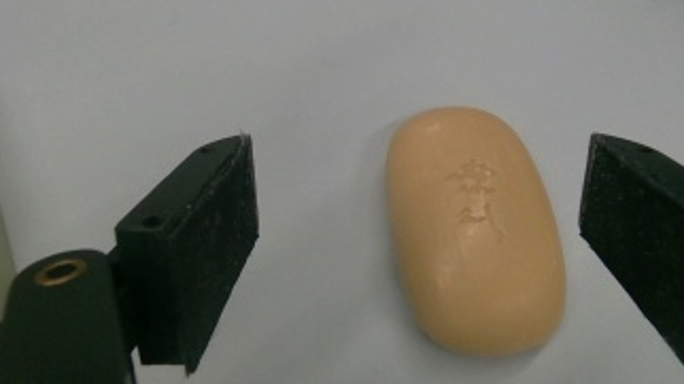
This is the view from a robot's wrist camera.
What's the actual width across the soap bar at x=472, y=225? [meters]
~0.05 meters

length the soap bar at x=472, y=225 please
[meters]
~0.09 meters

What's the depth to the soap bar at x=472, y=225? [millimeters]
~150 millimeters

